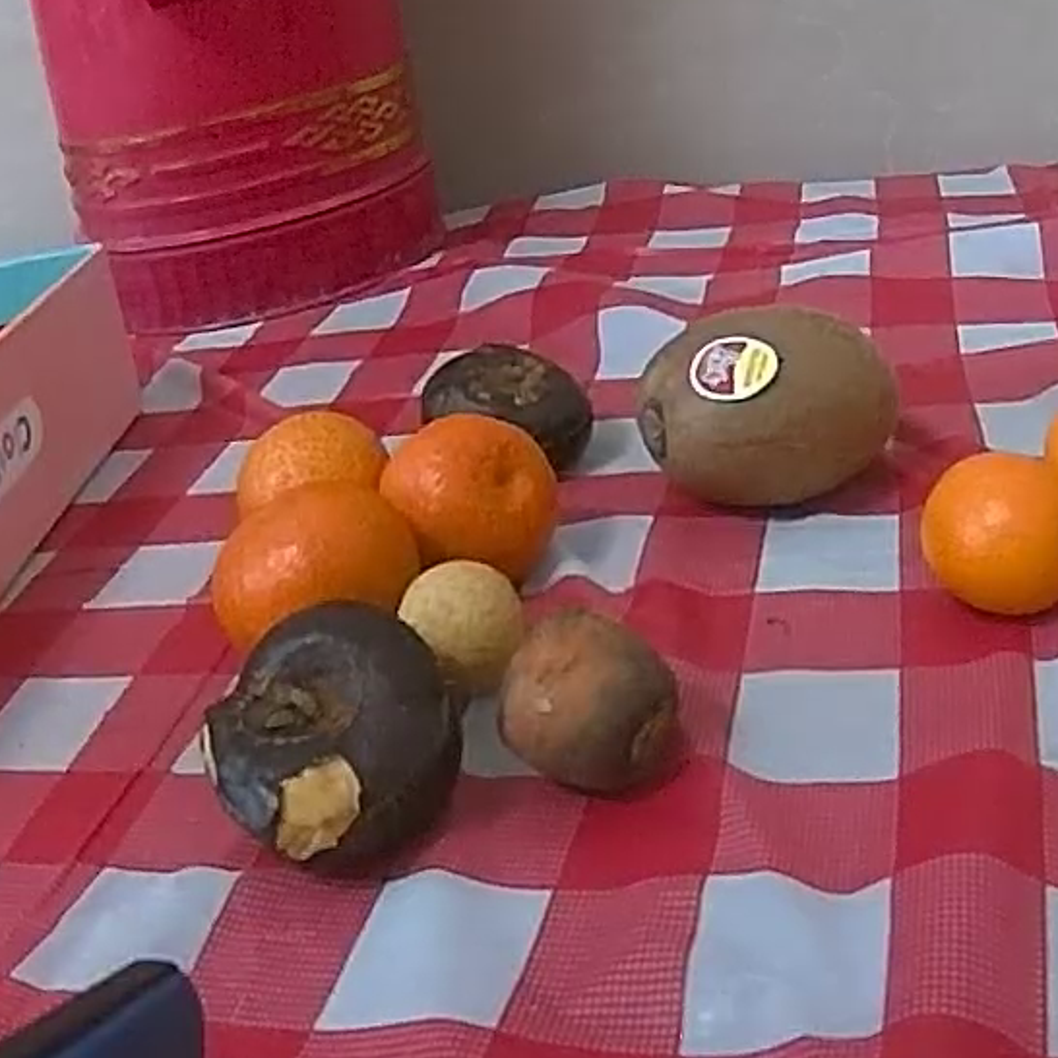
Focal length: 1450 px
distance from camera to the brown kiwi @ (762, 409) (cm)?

30.7 centimeters.

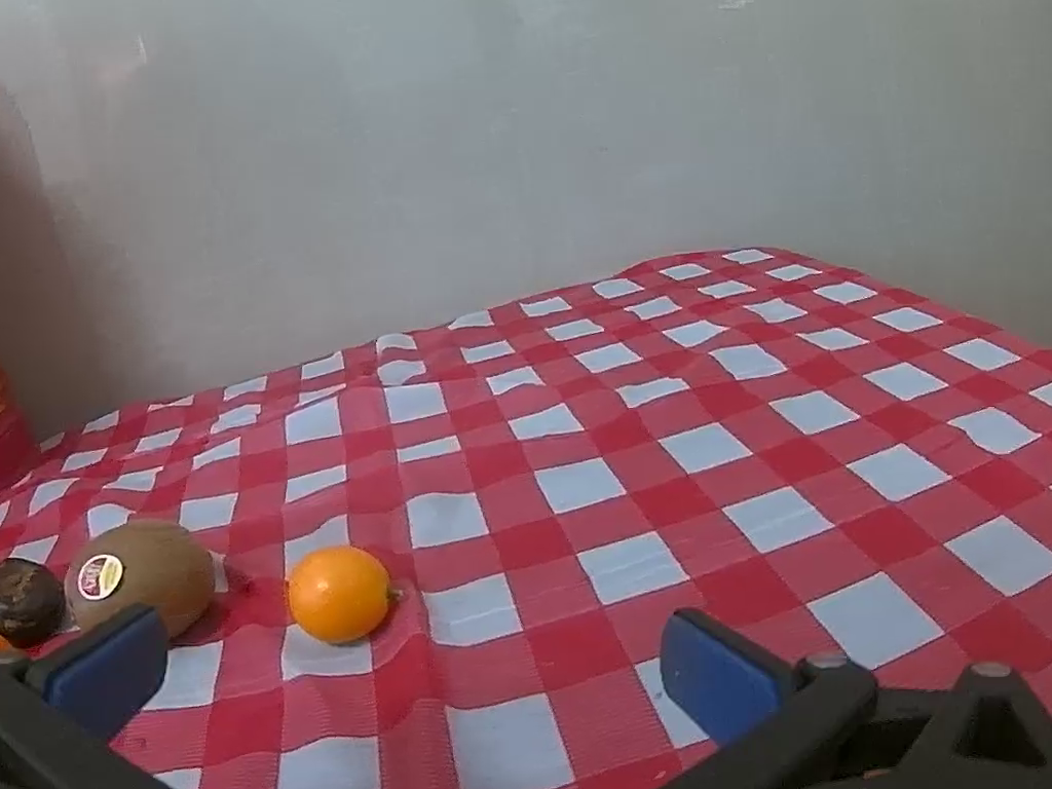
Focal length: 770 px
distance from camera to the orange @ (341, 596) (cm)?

23.5 centimeters.

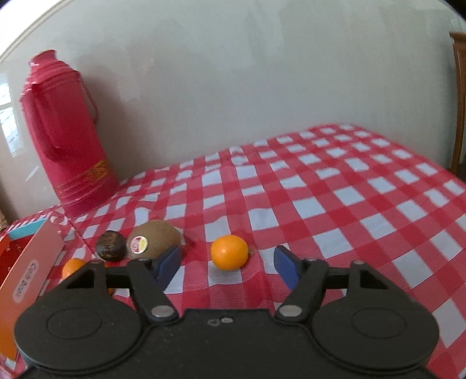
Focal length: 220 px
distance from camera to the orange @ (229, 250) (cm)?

17.6 centimeters.

